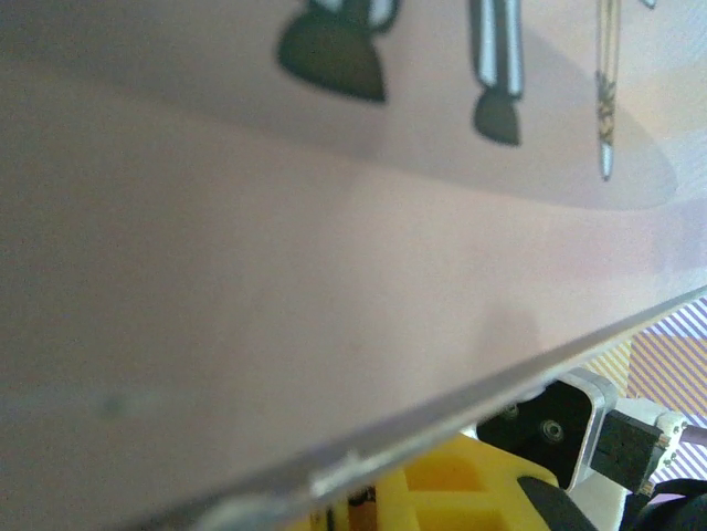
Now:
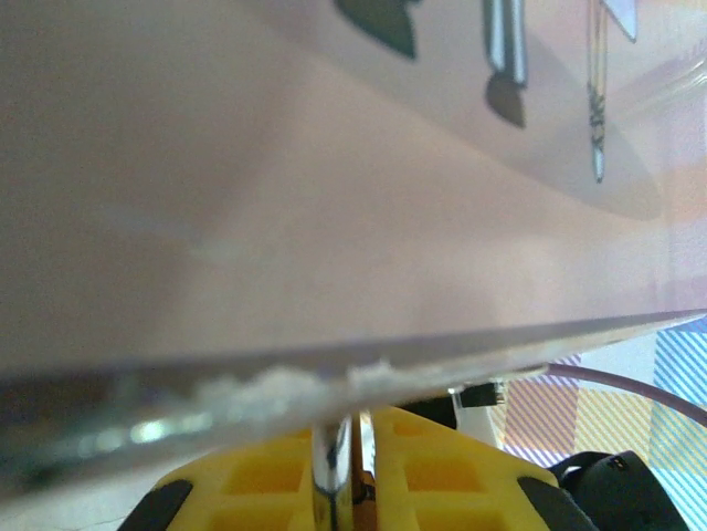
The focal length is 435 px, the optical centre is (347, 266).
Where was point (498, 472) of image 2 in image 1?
on the gripper
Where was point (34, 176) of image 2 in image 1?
out of view
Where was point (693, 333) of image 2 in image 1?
out of view
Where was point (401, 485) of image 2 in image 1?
on the gripper
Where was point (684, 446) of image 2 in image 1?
out of view
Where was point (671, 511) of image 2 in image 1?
out of view
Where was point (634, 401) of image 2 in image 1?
out of view
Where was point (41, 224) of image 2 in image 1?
out of view
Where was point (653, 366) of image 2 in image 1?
out of view
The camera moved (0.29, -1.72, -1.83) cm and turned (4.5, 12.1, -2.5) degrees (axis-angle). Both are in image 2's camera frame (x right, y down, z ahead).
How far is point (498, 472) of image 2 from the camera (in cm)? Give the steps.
Same point in image 1: it moves with the camera, so can't triangulate
Estimated depth: about 6.4 cm
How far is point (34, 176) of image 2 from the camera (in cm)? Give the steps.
Same point in image 1: out of view, so can't triangulate
Estimated depth: about 2.9 cm
